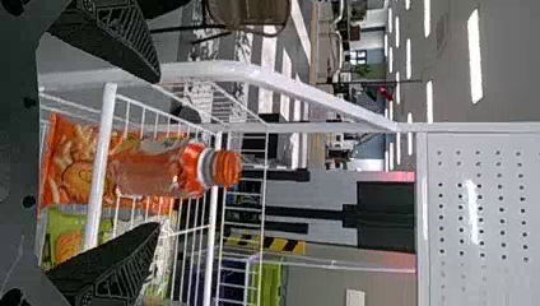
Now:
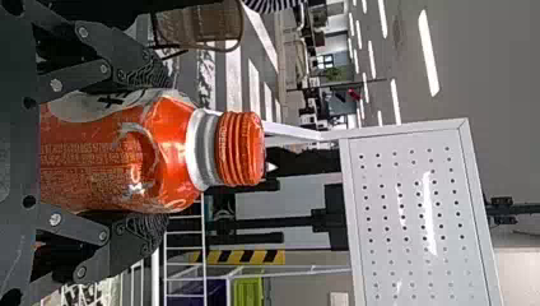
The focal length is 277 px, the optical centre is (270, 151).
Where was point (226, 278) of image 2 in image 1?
[246, 261]
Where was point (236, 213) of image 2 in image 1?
[260, 199]
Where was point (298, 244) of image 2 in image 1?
[323, 237]
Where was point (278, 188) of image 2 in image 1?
[308, 179]
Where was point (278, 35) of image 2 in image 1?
[314, 24]
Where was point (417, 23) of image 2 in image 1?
[465, 23]
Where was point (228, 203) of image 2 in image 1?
[253, 189]
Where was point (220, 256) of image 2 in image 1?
[241, 240]
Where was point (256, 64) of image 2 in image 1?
[290, 54]
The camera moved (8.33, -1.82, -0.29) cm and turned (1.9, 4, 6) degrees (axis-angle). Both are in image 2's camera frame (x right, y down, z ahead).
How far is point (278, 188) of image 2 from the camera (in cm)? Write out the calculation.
In image 1: (308, 179)
Lens distortion: small
Corrected for the turn = (308, 179) rotated by (-1.9, -4, -6) degrees = (292, 185)
Disparity in x = 292 - 278 = 14 px
Pixels from centre = 292 - 270 = 22 px
Depth = (focal length · move right - pixels from centre · move ahead) / disparity = (277 · 8.33 - 22 · (-0.29)) / 14 = (2307.41 - (-6.38)) / 14 = 2313.79 / 14 = 165.3 cm
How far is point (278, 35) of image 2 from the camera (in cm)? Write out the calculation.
In image 1: (314, 24)
Lens distortion: small
Corrected for the turn = (314, 24) rotated by (-1.9, -4, -6) degrees = (281, 33)
Disparity in x = 281 - 278 = 3 px, too small to triangulate
Estimated depth ≈ 663.6 cm
